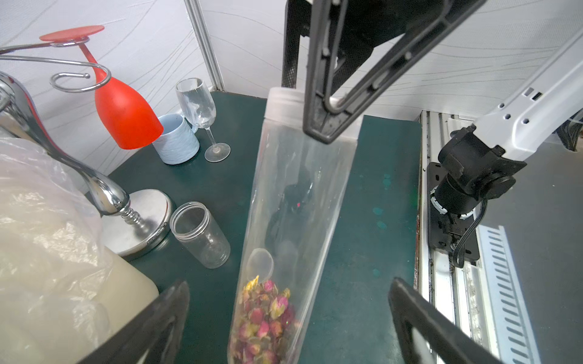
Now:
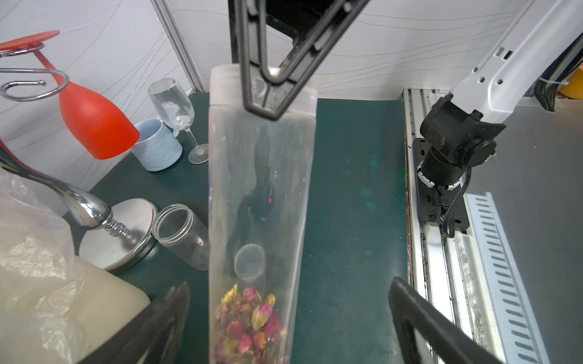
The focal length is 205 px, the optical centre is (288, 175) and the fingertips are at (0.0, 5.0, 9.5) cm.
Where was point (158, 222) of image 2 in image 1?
[175, 217]
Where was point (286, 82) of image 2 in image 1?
[342, 113]
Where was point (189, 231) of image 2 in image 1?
[205, 230]
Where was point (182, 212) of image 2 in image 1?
[198, 210]
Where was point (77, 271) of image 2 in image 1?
[106, 260]
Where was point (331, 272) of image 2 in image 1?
[336, 286]
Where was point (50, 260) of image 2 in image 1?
[85, 247]
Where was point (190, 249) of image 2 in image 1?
[200, 245]
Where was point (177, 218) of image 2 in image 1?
[193, 215]
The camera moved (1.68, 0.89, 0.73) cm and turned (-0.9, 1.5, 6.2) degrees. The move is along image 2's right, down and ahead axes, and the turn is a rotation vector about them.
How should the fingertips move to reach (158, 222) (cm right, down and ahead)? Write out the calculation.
In image 1: (175, 217)
Lens distortion: small
With the camera's turn undone = (175, 217) rotated by (0.9, -1.5, -6.2) degrees = (173, 227)
Parallax in x = 173 - 158 = 15 px
Pixels from centre = 173 - 288 = -115 px
Depth = (focal length × move right - pixels from centre × move ahead) / parallax = (205 × 1.68 - (-115) × 0.73) / 15 = (344.4 - (-83.95)) / 15 = 428.35 / 15 = 28.6 cm
Right of the camera ≈ -18.3 cm
Down from the camera ≈ 6.1 cm
Offset = (right, down, depth) - fingertips = (-18.3, 6.1, 28.6) - (0.0, 5.0, 9.5) = (-18.3, 1.1, 19.1) cm
Between the fingers? no
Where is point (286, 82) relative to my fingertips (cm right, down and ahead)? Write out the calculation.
In image 1: (342, 113)
Lens distortion: small
With the camera's turn undone = (342, 113) rotated by (0.9, -1.5, -6.2) degrees = (329, 105)
Parallax in x = 329 - 286 = 43 px
Pixels from centre = 329 - 288 = 41 px
Depth = (focal length × move right - pixels from centre × move ahead) / parallax = (205 × 1.68 - 41 × 0.73) / 43 = (344.4 - 29.93) / 43 = 314.47 / 43 = 7.3 cm
Right of the camera ≈ -0.1 cm
Down from the camera ≈ -3.1 cm
Offset = (right, down, depth) - fingertips = (-0.1, -3.1, 7.3) - (0.0, 5.0, 9.5) = (-0.1, -8.1, -2.2) cm
Between the fingers? no
